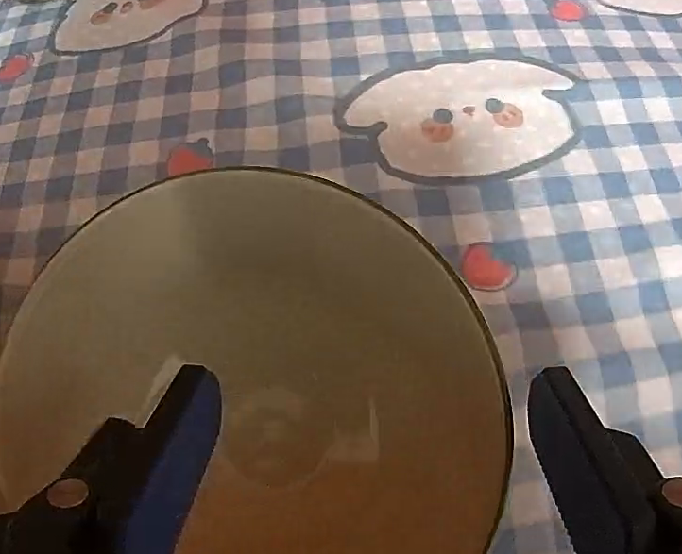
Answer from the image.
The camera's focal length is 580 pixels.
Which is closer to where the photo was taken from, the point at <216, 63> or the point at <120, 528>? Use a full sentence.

Comparing the point at <216, 63> and the point at <120, 528>, the smaller distance from the camera belongs to the point at <120, 528>.

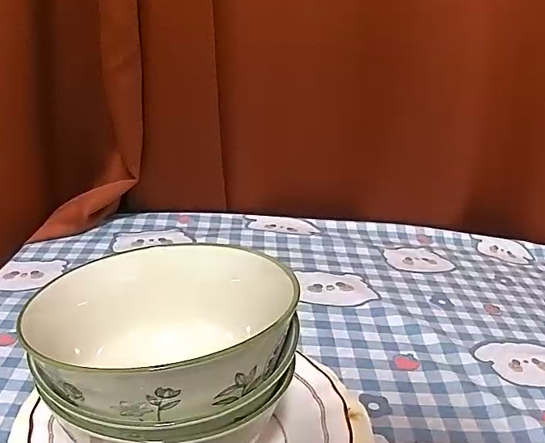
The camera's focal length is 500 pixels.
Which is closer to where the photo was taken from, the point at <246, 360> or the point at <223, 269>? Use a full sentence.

Comparing the point at <246, 360> and the point at <223, 269>, the smaller distance from the camera belongs to the point at <246, 360>.

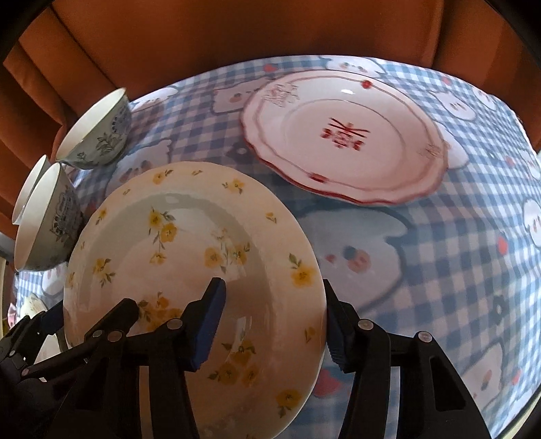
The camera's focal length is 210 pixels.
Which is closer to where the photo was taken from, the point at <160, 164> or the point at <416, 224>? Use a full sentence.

Comparing the point at <160, 164> and the point at <416, 224>, the smaller distance from the camera belongs to the point at <416, 224>.

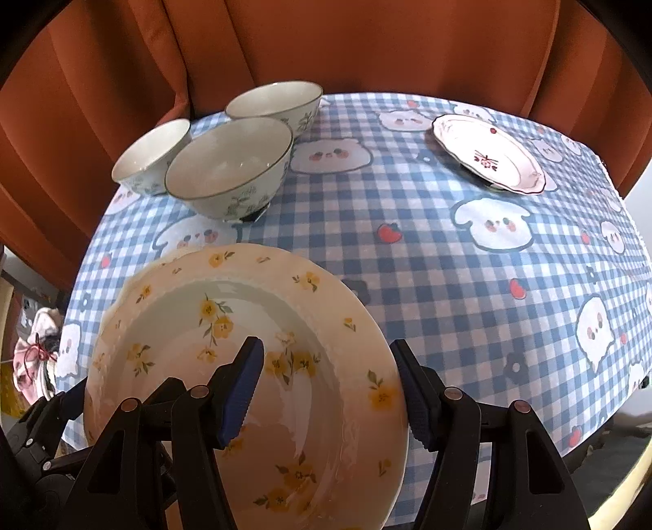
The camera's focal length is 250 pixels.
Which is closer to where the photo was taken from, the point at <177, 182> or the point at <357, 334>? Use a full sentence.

Comparing the point at <177, 182> and the point at <357, 334>, the smaller distance from the camera belongs to the point at <357, 334>.

